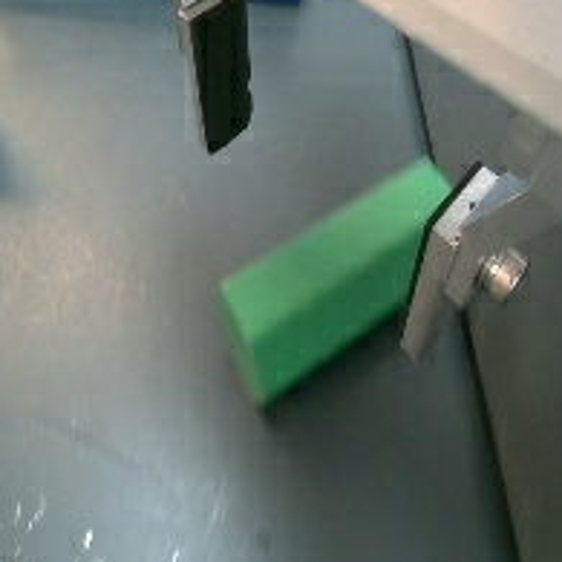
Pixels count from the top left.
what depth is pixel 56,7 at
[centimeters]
30.5 centimeters

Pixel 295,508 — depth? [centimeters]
16.4 centimeters

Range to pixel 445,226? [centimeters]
10.9 centimeters

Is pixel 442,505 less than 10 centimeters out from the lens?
nope

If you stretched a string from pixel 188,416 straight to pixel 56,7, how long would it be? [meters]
0.245 meters

